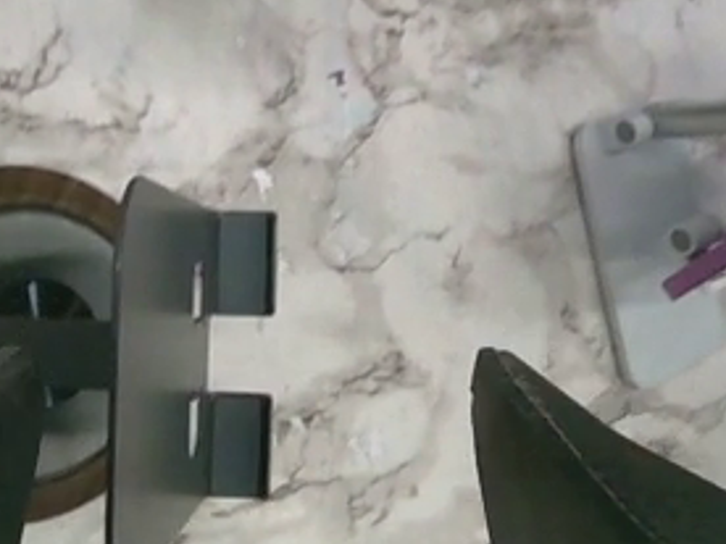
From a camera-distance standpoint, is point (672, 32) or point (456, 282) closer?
point (456, 282)

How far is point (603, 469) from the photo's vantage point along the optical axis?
0.326 ft

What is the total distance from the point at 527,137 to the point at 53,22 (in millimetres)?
189

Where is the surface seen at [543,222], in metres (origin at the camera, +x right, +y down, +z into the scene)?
(0.069, -0.019, 0.399)

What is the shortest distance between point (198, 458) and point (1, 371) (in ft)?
0.331

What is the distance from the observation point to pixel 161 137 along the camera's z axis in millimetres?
299

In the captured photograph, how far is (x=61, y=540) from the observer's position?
0.911 feet

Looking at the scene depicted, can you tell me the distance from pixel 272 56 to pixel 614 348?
0.190 meters

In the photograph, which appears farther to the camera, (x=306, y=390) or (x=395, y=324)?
(x=395, y=324)

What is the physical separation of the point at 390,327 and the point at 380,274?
1.8 centimetres

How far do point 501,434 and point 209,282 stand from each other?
12.2 centimetres

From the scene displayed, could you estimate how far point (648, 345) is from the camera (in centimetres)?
42.6

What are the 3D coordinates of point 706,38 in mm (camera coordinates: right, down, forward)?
(155, -106, 471)

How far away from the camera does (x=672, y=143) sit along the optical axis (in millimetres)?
443

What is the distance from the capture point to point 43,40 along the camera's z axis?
10.92 inches

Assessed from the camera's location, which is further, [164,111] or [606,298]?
[606,298]

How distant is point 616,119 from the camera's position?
40.4 centimetres

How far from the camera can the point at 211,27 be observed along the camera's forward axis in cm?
31.1

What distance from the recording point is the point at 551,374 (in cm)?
40.0

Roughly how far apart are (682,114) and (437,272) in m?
0.116

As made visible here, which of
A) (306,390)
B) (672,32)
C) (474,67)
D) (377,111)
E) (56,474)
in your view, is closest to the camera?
(56,474)

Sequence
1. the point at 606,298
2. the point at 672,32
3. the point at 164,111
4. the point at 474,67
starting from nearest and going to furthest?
1. the point at 164,111
2. the point at 474,67
3. the point at 606,298
4. the point at 672,32

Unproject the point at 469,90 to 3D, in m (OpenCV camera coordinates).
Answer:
(0.039, -0.066, 0.377)
